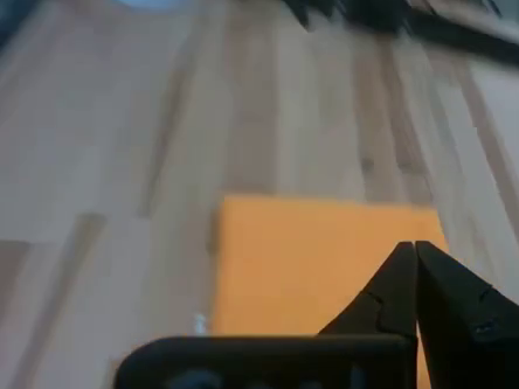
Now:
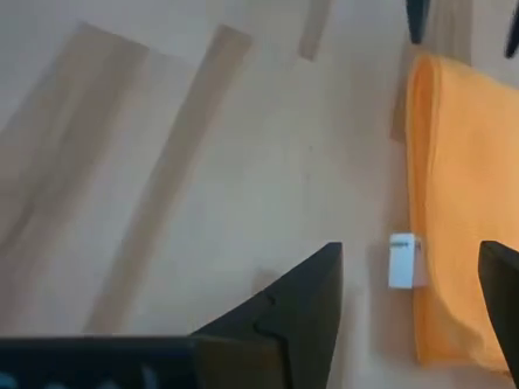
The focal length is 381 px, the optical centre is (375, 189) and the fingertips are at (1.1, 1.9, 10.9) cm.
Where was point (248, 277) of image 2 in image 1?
[104, 365]
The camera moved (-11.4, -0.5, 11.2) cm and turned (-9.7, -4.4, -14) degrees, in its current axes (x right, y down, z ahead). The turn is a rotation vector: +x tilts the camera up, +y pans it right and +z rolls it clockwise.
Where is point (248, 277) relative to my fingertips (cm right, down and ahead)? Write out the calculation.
Match in image 1: (104, 365)
Lens distortion: small
With the camera's turn undone = (104, 365) rotated by (9.7, 4.4, 14) degrees = (133, 227)
Shift in x = 133 - 248 = -115 px
Pixels from centre = 133 - 375 = -242 px
Depth = (focal length * move right - pixels from centre * move ahead) / shift = (381 * (-11.4) - (-242) * 11.2) / (-115) = (-4343.4 - (-2710.4)) / (-115) = -1633 / (-115) = 14.2 cm
Right of the camera = (x - centre x) * depth / focal length = (248 - 375) * 14.2 / 381 = -4.7 cm
Down from the camera = (y - centre y) * depth / focal length = (277 - 189) * 14.2 / 381 = 3.3 cm
From the fingertips = (right, down, depth) - fingertips = (-4.7, 3.3, 14.2) - (1.1, 1.9, 10.9) = (-5.8, 1.4, 3.3) cm
Is that point where the fingertips would close? no
